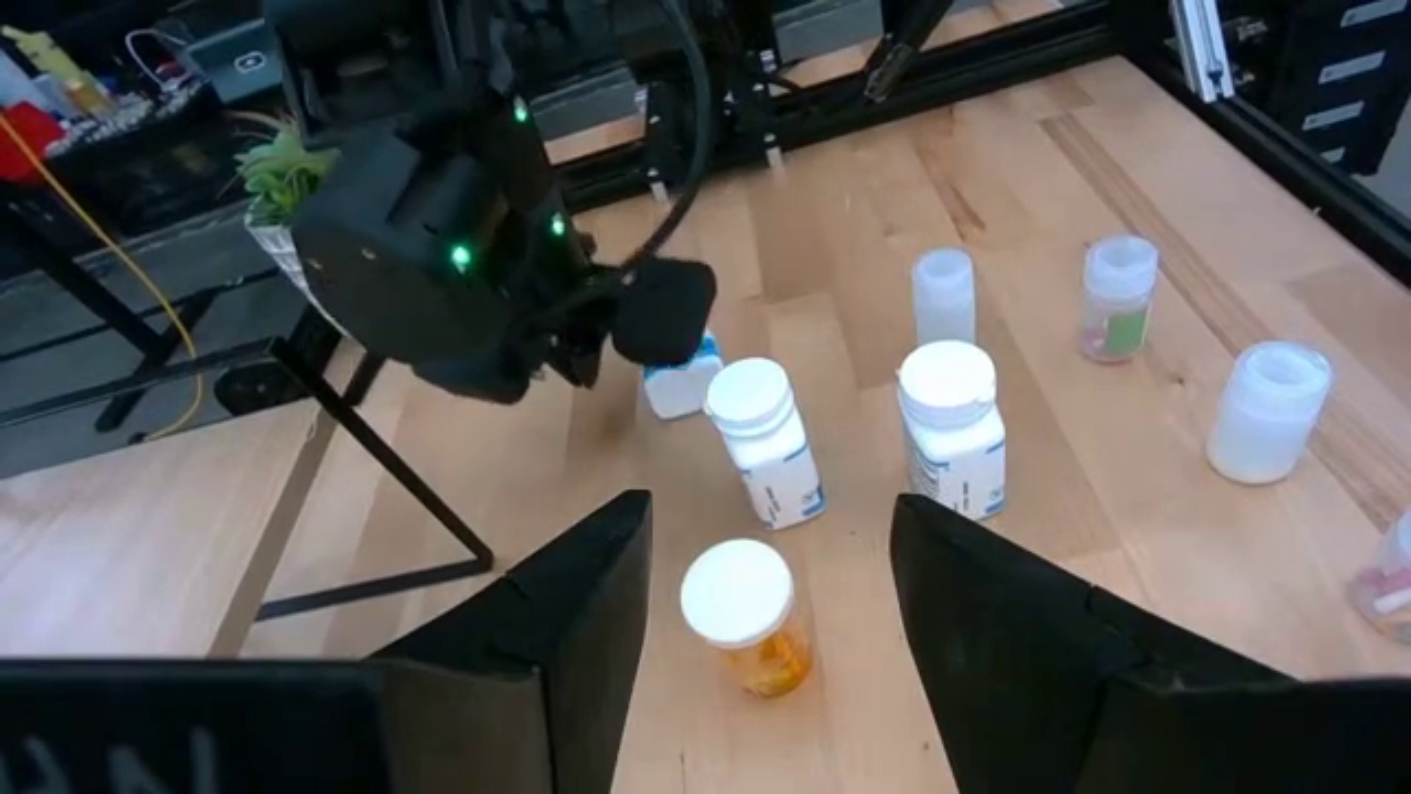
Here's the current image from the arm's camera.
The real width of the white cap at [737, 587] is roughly 4.5 cm.
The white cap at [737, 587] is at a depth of 28.7 cm.
